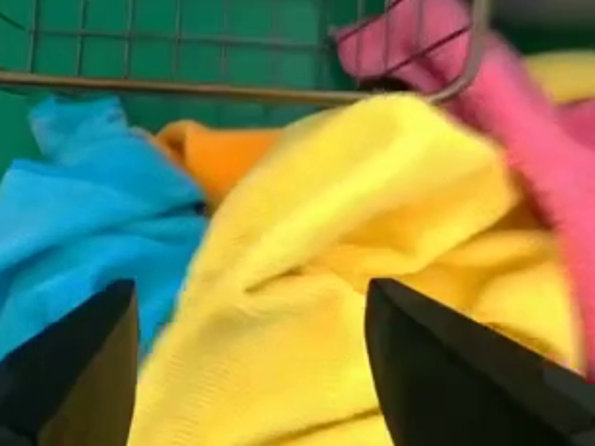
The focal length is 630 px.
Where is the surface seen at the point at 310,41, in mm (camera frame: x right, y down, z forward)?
(6, -95, 331)

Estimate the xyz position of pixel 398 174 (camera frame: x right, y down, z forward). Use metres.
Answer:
(0.028, -0.014, 0.189)

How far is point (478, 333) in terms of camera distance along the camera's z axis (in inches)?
3.34

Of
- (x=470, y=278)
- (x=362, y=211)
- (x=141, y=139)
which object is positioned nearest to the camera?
(x=362, y=211)

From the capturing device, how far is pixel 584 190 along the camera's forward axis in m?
0.222

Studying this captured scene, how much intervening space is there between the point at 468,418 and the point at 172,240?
0.182 metres

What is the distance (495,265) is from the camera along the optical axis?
0.230 meters

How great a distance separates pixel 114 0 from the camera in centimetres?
31.9

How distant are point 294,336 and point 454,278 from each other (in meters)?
0.070

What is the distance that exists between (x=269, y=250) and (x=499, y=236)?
0.303ft

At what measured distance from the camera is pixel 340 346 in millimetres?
192

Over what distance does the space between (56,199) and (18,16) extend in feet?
0.414

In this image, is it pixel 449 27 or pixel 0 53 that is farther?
pixel 0 53

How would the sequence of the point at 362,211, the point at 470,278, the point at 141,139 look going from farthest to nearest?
the point at 141,139 > the point at 470,278 > the point at 362,211

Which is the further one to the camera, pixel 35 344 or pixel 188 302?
pixel 188 302

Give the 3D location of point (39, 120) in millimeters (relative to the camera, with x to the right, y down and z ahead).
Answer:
(-127, -51, 294)

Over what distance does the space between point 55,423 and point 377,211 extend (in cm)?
14.3

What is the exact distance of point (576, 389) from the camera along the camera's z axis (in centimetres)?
7.2

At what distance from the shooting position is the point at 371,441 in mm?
190

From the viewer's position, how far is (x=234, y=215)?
8.06 inches

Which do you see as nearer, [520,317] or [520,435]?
[520,435]

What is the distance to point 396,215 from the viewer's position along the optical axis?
0.203 meters

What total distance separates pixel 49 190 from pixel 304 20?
0.161 m
